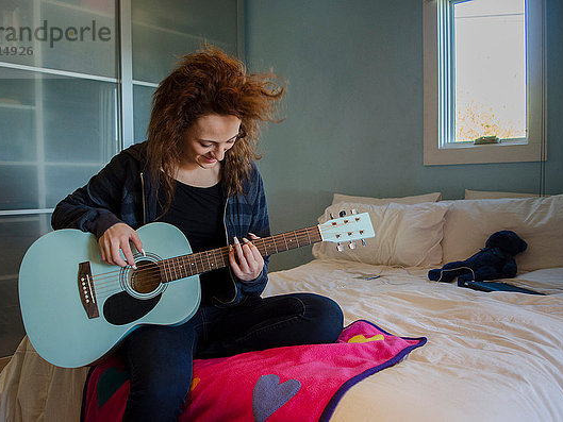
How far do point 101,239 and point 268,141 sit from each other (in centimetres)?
229

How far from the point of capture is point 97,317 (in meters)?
1.09

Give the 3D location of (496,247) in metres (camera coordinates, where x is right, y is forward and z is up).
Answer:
(0.85, 1.93, -0.14)

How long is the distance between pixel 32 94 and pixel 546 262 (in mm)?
2482

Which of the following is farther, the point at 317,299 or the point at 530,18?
the point at 530,18

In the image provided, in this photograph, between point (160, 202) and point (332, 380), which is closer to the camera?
point (332, 380)

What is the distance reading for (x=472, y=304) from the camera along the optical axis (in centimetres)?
141

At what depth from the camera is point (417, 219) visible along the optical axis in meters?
2.20

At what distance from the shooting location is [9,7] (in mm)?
2324

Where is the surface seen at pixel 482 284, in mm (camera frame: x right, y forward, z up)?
(722, 1749, -264)

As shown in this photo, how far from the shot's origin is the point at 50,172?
2.51 metres

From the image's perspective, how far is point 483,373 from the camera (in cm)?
94

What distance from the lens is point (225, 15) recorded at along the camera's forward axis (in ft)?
10.9

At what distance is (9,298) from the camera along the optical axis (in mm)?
2409

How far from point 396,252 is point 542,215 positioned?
1.99ft

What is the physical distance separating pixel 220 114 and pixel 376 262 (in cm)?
127

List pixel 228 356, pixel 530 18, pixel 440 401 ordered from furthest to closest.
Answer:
1. pixel 530 18
2. pixel 228 356
3. pixel 440 401

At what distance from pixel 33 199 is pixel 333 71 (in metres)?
1.84

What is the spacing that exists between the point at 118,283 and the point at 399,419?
699mm

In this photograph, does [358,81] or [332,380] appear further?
[358,81]

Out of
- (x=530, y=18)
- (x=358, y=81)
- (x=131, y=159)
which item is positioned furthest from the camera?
(x=358, y=81)

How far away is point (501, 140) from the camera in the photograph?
241cm

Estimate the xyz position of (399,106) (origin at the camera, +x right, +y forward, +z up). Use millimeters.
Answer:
(649, 2671, 574)
